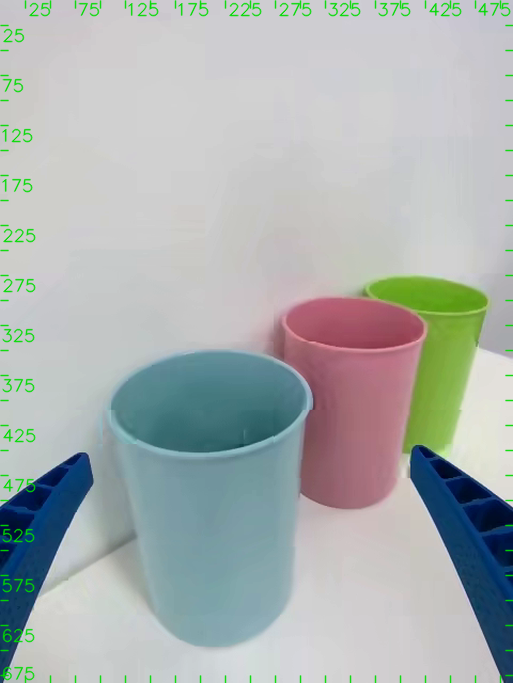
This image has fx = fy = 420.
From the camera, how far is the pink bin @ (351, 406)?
Estimated at 0.457 m.
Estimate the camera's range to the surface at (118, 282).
It's about 0.385 m away.
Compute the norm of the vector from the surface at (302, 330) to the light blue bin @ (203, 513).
It's about 0.295 m.
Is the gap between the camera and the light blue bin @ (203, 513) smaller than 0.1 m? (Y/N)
N.
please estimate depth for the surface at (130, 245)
0.382 m, roughly.
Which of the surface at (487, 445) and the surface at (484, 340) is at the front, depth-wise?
The surface at (487, 445), it seems.
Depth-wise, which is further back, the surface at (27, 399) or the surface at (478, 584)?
The surface at (27, 399) lies farther out.
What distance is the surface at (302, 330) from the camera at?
Looks like 0.543 m.
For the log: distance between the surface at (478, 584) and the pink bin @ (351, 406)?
Estimated: 0.362 m.
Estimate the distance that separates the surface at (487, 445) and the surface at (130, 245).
They're about 0.570 m apart.
